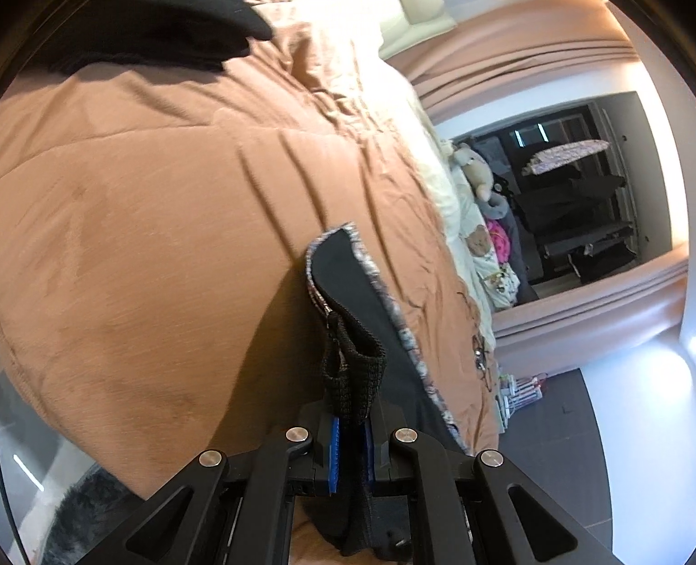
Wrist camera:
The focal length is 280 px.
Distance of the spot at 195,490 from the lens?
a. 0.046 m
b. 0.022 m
a
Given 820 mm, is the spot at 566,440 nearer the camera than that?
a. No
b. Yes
a
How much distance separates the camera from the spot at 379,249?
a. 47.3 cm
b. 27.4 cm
a
